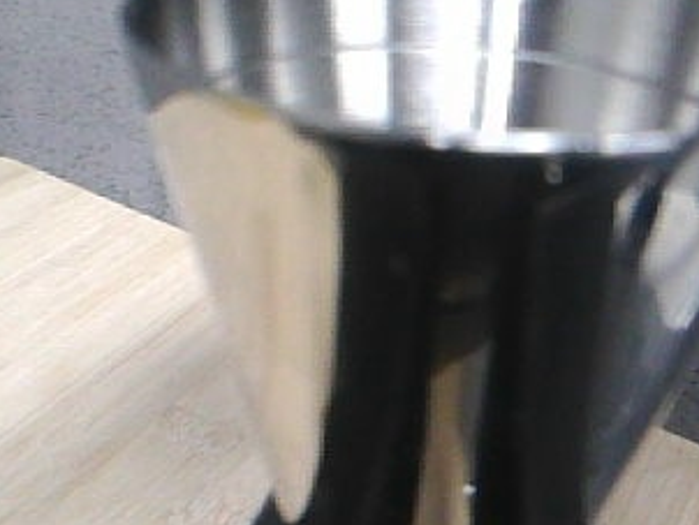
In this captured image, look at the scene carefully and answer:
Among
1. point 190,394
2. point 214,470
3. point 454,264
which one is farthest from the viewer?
point 190,394

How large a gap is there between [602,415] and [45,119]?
38.8 cm

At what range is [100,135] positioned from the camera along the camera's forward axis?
426 mm

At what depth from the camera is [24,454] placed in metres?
0.258

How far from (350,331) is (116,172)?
1.151 ft

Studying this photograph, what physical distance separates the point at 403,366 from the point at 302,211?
0.035ft

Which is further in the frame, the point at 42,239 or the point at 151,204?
the point at 151,204

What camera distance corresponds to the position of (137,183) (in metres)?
0.398

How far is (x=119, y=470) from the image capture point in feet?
0.839

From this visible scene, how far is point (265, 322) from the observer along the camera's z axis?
0.070 m

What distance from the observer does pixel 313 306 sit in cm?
6.5

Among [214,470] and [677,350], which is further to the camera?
[214,470]

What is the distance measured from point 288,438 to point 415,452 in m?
0.010

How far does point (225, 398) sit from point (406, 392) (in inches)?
8.58

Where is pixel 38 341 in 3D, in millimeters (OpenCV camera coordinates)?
(-77, 19, 291)

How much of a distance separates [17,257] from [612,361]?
0.275m

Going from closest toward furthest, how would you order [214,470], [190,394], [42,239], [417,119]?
[417,119] → [214,470] → [190,394] → [42,239]

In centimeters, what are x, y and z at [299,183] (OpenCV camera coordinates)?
(-0.3, -0.4, 6.0)

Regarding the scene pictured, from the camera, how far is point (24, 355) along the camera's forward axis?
28.6cm

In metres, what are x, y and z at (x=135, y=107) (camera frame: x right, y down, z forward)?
(-0.083, -0.060, 0.449)

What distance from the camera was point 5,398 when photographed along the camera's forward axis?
0.272m

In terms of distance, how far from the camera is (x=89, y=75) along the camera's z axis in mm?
468

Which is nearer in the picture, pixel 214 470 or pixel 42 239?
pixel 214 470
